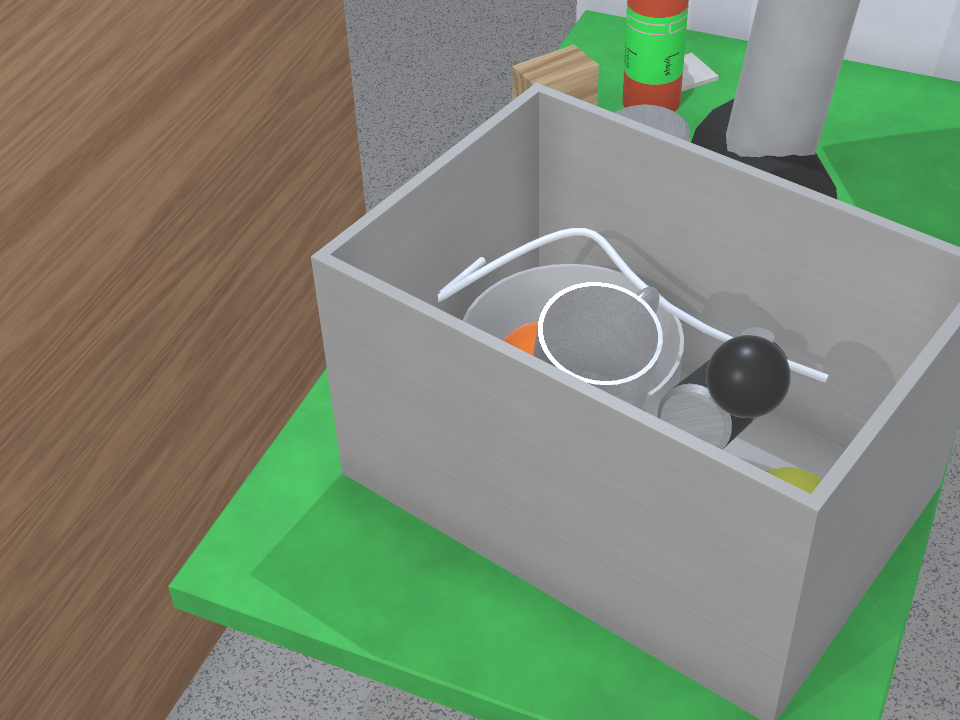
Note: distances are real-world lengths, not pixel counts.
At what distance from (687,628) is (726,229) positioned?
30.3 centimetres

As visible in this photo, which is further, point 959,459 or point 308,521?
point 959,459

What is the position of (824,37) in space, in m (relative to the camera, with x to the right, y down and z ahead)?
(0.255, -0.239, 1.047)

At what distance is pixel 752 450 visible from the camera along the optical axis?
3.636 ft

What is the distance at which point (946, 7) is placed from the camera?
4.693ft

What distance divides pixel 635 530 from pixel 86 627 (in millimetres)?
886

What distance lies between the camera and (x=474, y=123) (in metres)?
2.770

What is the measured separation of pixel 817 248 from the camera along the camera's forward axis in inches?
39.69

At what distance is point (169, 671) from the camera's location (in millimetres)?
1797

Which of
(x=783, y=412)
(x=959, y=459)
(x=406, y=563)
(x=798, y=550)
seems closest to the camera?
(x=798, y=550)

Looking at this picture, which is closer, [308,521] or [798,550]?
[798,550]

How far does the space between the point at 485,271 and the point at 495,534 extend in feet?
0.655

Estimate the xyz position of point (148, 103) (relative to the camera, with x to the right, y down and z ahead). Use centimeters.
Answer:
(-33.5, -25.9, 142.7)

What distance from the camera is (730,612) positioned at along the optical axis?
89.0 cm

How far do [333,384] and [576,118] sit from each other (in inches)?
10.88

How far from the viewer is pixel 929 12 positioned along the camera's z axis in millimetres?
1441

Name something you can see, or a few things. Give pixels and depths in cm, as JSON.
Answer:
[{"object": "ball", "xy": [748, 376], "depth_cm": 89.3}]

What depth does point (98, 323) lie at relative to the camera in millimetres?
1446
